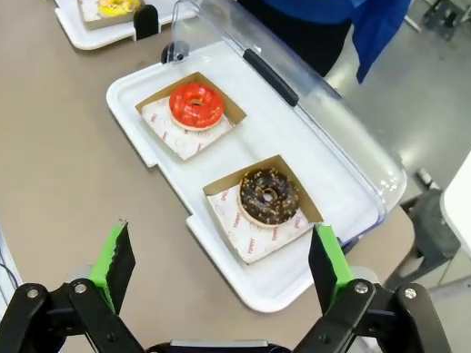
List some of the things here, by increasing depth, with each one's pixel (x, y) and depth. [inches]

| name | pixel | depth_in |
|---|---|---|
| cardboard food tray | [253, 243] | 18.1 |
| chocolate donut | [267, 196] | 19.0 |
| cardboard food tray | [185, 143] | 21.0 |
| red donut | [195, 106] | 21.3 |
| black stool | [435, 241] | 42.1 |

